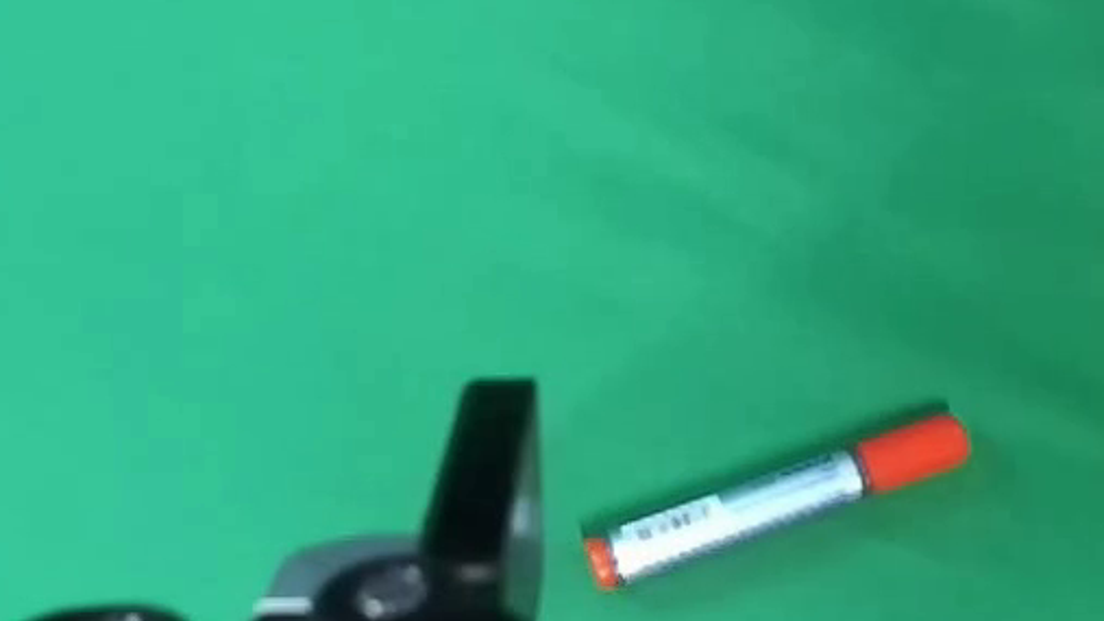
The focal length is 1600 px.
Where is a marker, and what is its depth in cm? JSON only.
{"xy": [917, 449], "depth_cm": 51.2}
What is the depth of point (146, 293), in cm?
44.9
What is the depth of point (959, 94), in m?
0.498
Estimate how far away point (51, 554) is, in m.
0.462
